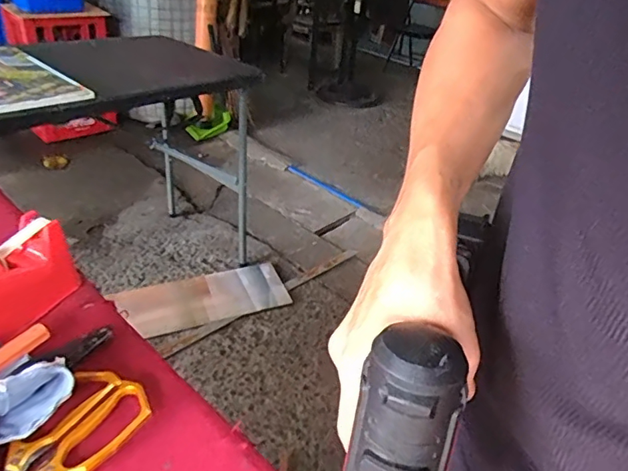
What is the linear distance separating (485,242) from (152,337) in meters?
1.470

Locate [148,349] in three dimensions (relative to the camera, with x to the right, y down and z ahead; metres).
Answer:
(-0.188, 0.128, 0.618)

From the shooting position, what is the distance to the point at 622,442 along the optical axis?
8.84 inches

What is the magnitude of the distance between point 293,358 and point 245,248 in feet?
1.927

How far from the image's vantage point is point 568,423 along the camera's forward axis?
245 mm

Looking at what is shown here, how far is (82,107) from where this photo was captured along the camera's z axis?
124.6cm

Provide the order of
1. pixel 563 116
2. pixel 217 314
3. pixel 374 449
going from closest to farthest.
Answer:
pixel 563 116 → pixel 374 449 → pixel 217 314

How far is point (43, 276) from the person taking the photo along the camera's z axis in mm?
638

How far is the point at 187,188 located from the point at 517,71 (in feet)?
7.668

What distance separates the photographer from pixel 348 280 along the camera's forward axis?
196.2cm

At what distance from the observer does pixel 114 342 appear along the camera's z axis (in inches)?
24.27

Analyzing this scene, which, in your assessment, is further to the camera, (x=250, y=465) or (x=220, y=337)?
(x=220, y=337)

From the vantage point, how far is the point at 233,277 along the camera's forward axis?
189.9cm

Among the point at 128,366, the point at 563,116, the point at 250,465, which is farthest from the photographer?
the point at 128,366

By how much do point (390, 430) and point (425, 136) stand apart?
0.581 ft

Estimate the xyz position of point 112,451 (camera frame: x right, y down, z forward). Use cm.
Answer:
(-18.1, 19.5, 50.1)

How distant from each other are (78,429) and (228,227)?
175.7 cm

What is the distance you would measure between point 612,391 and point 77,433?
0.468 meters

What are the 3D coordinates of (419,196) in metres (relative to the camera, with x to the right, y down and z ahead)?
(0.063, -0.024, 0.290)

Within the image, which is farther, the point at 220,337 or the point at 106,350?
the point at 220,337

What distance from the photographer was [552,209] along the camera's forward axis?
0.224 m

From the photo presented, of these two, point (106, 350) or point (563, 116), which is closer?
point (563, 116)

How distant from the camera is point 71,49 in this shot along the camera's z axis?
1.665m
